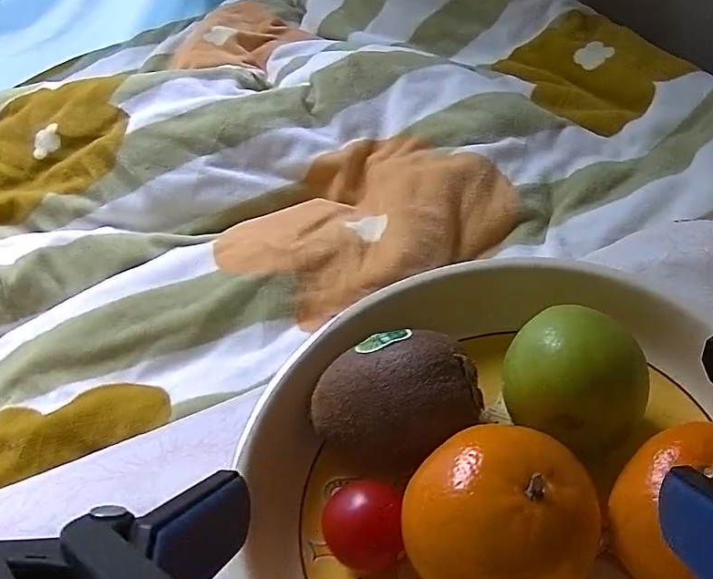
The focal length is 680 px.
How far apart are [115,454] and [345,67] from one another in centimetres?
58.1

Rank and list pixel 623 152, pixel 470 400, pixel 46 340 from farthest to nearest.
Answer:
pixel 623 152 > pixel 46 340 > pixel 470 400

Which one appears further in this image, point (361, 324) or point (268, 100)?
point (268, 100)

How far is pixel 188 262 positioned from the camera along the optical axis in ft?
2.05

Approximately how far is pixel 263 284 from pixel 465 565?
429 millimetres

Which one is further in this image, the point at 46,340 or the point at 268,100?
the point at 268,100

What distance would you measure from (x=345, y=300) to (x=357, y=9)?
58.4 cm

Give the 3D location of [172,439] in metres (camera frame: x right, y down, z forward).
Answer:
(-0.085, 0.067, 0.299)

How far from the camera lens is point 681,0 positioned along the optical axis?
92.6 cm

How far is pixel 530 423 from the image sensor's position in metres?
0.22

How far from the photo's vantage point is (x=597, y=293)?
262 millimetres

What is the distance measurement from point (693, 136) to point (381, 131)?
0.33 metres

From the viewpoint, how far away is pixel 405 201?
63.1 cm

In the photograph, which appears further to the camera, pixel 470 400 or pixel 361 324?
pixel 361 324

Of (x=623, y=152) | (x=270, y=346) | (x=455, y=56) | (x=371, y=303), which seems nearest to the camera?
(x=371, y=303)

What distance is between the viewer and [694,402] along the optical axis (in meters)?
0.24

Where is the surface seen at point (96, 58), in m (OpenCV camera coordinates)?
(-0.456, -0.394, 1.065)

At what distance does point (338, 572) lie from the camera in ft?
0.73

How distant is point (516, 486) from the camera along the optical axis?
7.10 inches

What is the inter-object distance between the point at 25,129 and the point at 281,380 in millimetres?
755

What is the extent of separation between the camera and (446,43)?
0.89 meters

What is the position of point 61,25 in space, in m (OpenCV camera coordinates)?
(-0.614, -0.535, 1.221)

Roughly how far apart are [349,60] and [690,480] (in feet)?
2.38
